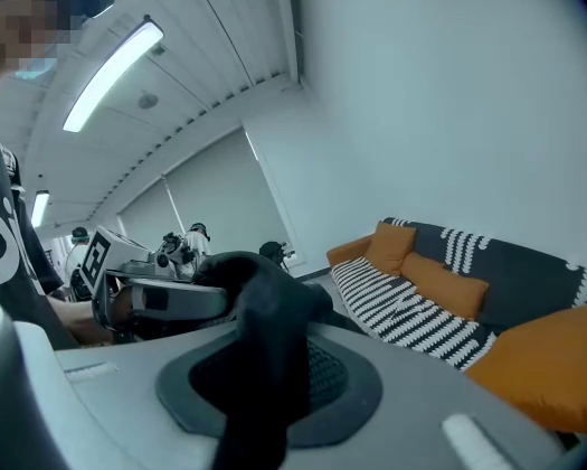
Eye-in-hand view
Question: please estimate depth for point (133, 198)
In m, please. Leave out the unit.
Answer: 2.44

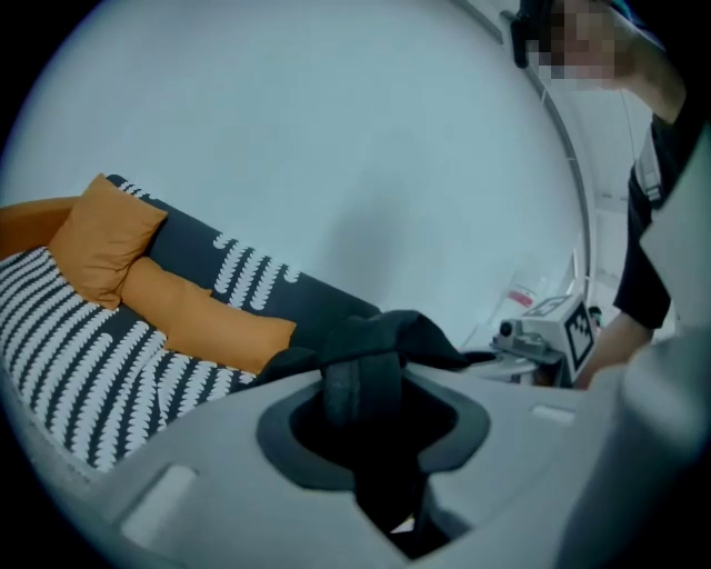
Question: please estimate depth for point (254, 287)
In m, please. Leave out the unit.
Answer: 0.49

